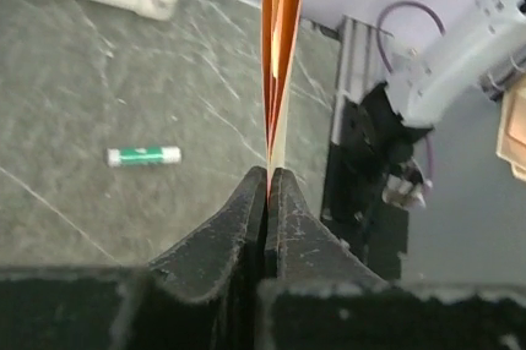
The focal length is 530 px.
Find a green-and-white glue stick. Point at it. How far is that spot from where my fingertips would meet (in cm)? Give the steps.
Where the fingertips would meet: pixel (272, 178), depth ≈ 14.9 cm
Green-and-white glue stick: pixel (134, 156), depth ≈ 61.2 cm
Ahead = object depth − fingertip depth = 61.2 − 14.9 = 46.3 cm
Right of the fingertips ≈ -17.9 cm
Down from the fingertips ≈ 2.9 cm
Total distance = √(ahead² + right² + down²) = √(46.3² + (-17.9)² + 2.9²) = 49.7 cm
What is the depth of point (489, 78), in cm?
95.4
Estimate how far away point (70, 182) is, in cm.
57.8
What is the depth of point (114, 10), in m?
0.736
